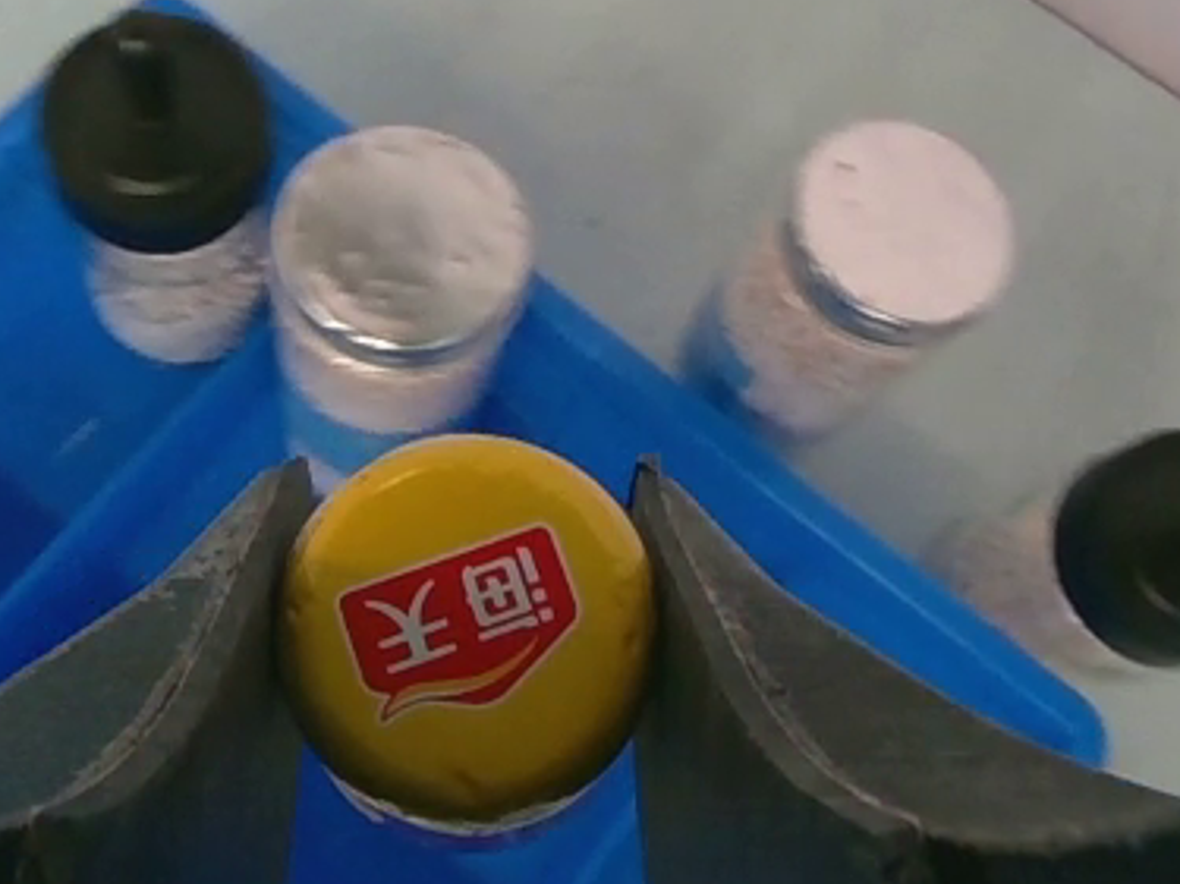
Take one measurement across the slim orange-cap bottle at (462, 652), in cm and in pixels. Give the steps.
Actual span ≈ 3.3 cm
Edge pixels: (434, 826), (498, 438)
Apparent span = √((498 − 434)² + (826 − 438)²) = 393 px
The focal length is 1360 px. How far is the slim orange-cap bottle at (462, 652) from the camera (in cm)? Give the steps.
Depth = focal length × actual span / apparent span = 1360 × 3.3 / 393 = 11.4 cm
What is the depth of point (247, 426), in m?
0.441
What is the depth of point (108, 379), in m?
0.444
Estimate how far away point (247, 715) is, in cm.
9.9
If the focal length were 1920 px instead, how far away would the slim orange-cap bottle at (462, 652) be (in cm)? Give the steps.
Depth = focal length × actual span / apparent span = 1920 × 3.3 / 393 = 16.1 cm
